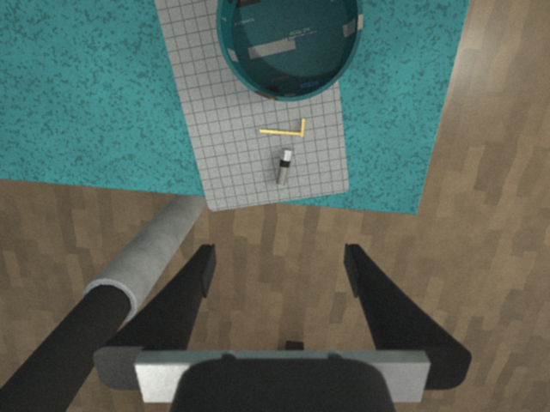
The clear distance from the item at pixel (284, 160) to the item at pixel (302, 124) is 1.7cm.
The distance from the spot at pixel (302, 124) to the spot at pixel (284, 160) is 5.4cm.
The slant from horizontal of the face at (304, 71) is 0°.
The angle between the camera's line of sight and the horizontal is 68°.
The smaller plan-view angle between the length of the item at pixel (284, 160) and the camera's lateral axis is 79°.
